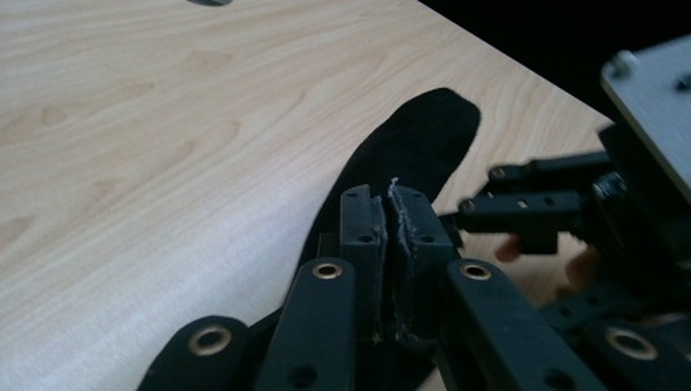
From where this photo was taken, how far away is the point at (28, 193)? ~16.4 cm
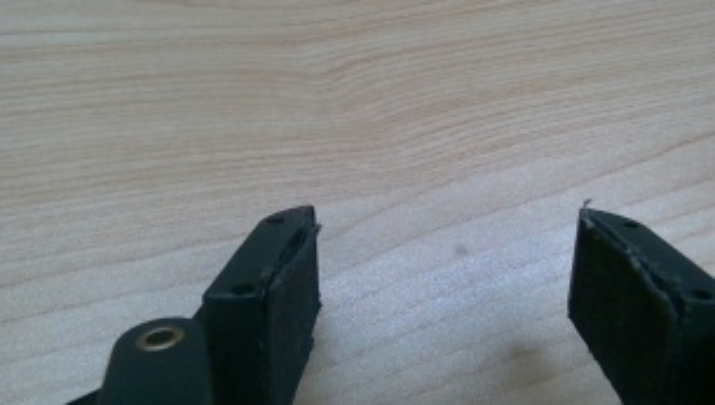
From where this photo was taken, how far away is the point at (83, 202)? ~12.9 cm
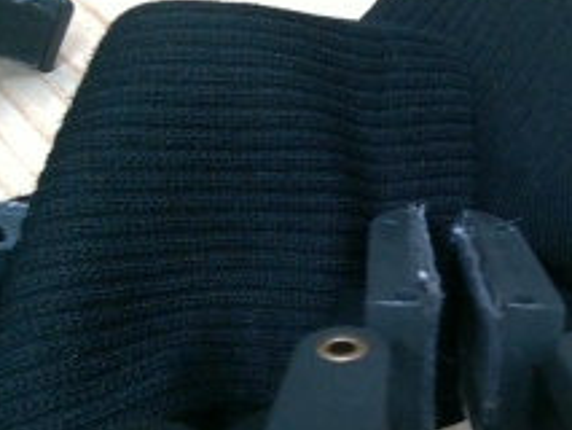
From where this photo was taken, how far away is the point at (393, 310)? ~6.9 cm
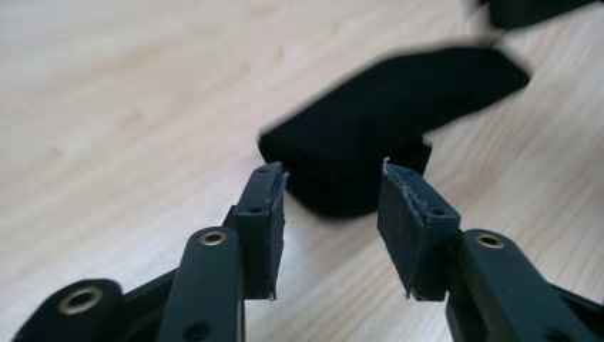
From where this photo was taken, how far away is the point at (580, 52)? ~27.6 cm
